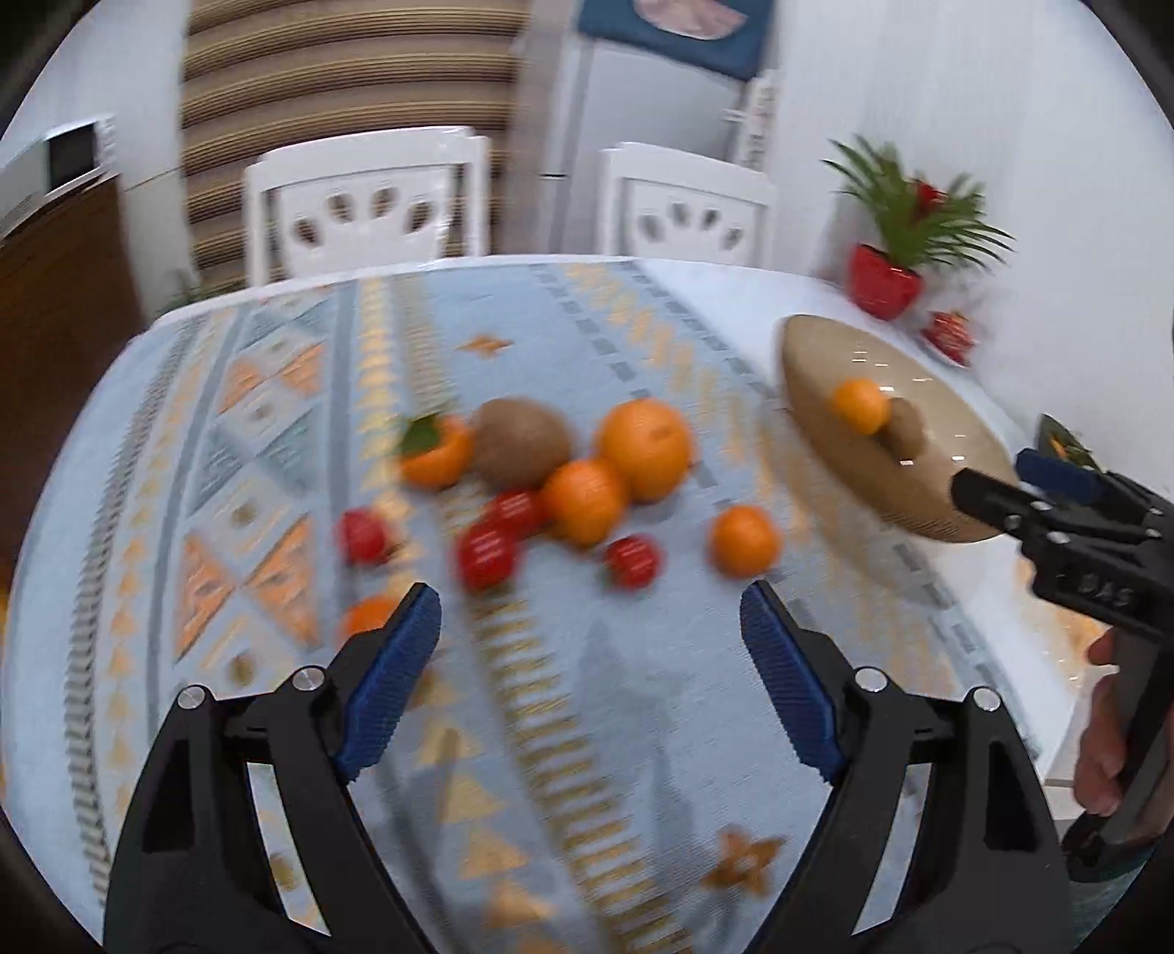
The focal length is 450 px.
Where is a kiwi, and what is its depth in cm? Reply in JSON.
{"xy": [522, 442], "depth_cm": 23.4}
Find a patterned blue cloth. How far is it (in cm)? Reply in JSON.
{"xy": [588, 734], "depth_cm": 17.7}
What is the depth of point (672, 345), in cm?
42.9
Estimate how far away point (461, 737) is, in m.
0.167
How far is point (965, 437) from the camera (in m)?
0.339
